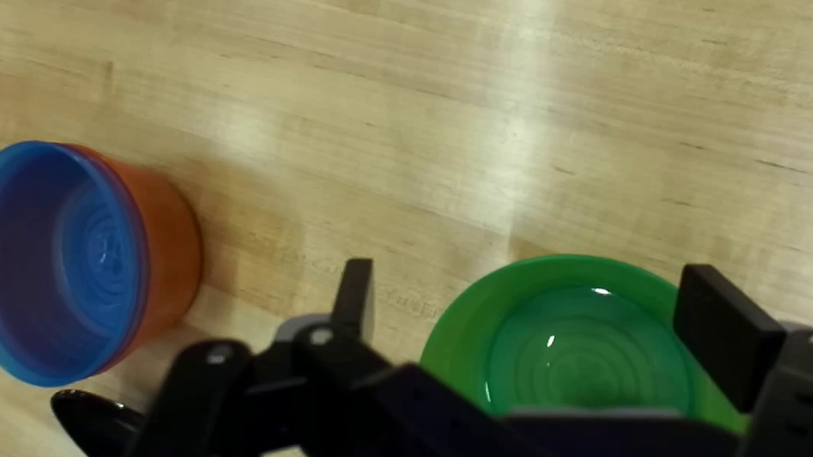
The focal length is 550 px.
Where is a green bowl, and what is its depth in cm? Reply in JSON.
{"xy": [555, 273], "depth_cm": 21.4}
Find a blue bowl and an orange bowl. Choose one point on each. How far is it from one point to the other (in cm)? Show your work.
Blue bowl: pixel (55, 262), depth ≈ 31.8 cm
Orange bowl: pixel (168, 262), depth ≈ 27.3 cm
Difference in the image plane ≈ 8.6 cm
Depth difference = 31.8 - 27.3 = 4.5 cm
Total distance = √(difference in the image plane² + depth difference²) = √(8.6² + 4.5²) = 9.7 cm
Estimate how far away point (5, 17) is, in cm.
35.7
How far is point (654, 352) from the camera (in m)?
0.227
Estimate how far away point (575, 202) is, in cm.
23.9
